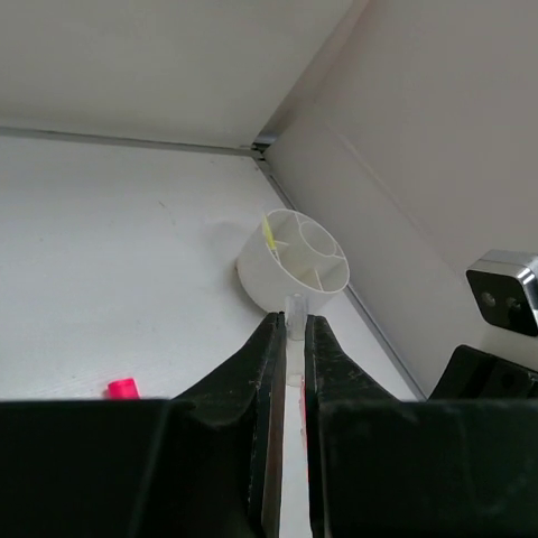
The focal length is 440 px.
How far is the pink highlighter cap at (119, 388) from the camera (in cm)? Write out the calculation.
Actual size ≈ 2.7 cm
Edge pixels: (108, 388), (137, 388)
Apparent size = 137 - 108 = 29 px
Depth = focal length × actual size / apparent size = 440 × 2.7 / 29 = 41.0 cm
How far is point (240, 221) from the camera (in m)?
0.724
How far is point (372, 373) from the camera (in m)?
0.699
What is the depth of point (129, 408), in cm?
3.4
